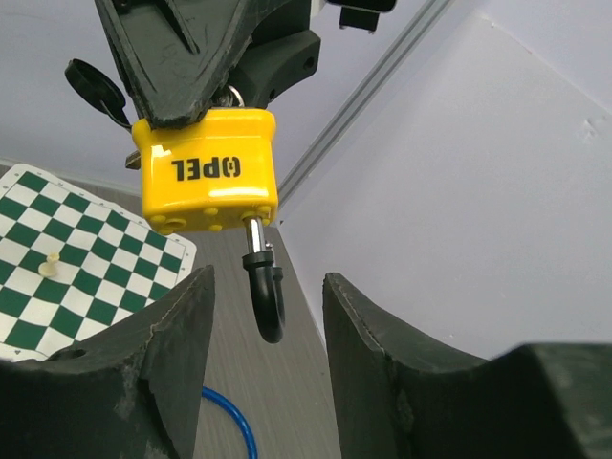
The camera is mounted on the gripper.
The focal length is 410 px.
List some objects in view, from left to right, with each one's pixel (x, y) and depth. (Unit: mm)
1. small beige chess piece: [48, 269]; 587 mm
2. blue cable: [211, 395]; 601 mm

